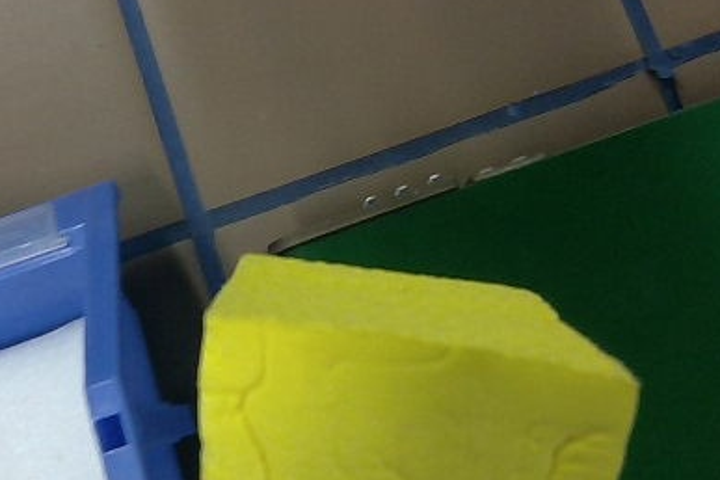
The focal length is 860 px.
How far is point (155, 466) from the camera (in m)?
0.282
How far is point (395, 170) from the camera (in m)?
0.421
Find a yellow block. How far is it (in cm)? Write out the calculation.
Position in the image: (408, 479)
Edges: (200, 458), (622, 463)
Apparent size = sqrt((622 - 200)**2 + (463 - 458)**2) = 422 px
True size ~ 5.6 cm
Depth = focal length * true size / apparent size = 860 * 5.6 / 422 = 11.4 cm
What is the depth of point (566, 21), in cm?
43.3
